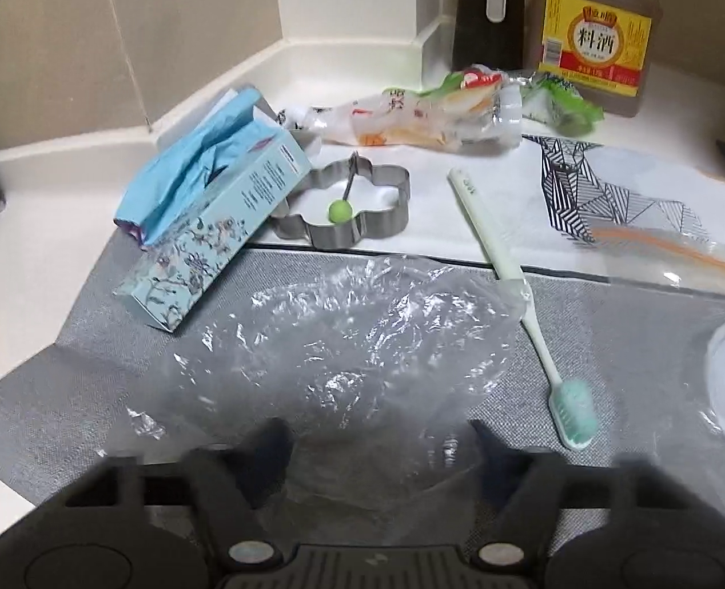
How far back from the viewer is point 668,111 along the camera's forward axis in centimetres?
40.9

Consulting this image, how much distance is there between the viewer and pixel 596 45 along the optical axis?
1.153 feet

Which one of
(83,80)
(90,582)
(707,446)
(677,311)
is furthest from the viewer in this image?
(83,80)

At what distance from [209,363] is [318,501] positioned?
8.7 centimetres

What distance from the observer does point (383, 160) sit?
1.027 ft

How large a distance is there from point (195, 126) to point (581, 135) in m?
0.34

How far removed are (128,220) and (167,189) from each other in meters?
0.03

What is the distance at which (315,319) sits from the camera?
0.20 metres

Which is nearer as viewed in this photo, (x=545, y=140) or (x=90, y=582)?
(x=90, y=582)

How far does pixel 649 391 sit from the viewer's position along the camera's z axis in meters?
0.17

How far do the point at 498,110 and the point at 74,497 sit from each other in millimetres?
333

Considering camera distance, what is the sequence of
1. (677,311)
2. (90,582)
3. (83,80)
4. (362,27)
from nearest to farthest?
(90,582)
(677,311)
(83,80)
(362,27)

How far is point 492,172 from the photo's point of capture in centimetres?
28.9

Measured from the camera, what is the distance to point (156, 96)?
0.944 feet

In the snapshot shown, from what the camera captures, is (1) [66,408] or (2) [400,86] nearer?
(1) [66,408]

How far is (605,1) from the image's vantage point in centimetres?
31.2

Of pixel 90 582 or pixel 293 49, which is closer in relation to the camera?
pixel 90 582

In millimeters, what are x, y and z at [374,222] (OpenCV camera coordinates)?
(7, -42, 247)

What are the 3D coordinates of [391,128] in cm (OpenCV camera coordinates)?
(2.2, -13.2, 32.2)

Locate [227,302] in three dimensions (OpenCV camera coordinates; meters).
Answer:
(-0.074, 0.004, 0.226)

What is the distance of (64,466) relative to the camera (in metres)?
0.15

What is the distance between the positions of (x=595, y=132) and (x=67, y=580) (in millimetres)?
449

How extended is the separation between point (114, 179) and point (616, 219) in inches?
15.76
